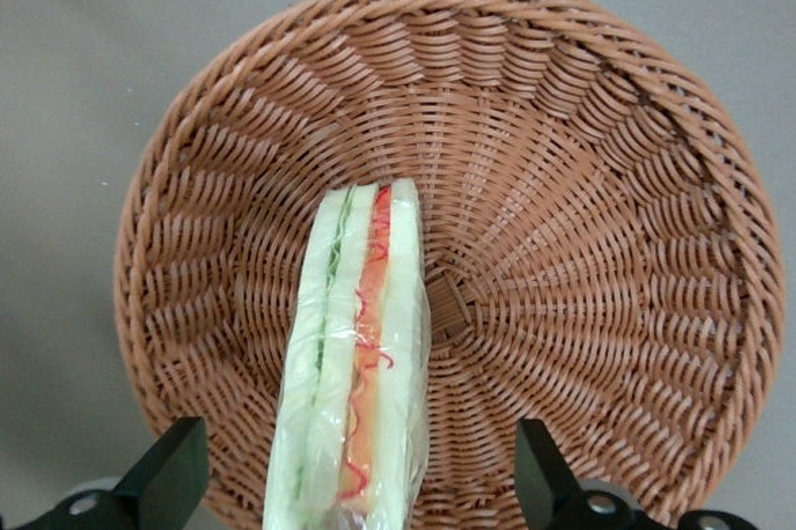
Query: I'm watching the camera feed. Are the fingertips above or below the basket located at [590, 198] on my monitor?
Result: Below.
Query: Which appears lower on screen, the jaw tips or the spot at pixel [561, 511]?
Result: The spot at pixel [561, 511].
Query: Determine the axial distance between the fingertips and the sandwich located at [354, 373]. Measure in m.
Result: 0.033 meters.
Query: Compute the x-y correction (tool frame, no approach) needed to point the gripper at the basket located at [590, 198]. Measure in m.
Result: Right 0.102 meters, then up 0.066 meters.
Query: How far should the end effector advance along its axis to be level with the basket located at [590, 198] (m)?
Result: 0.101 meters.
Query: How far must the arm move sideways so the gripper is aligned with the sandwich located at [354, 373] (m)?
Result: Left 0.006 meters.
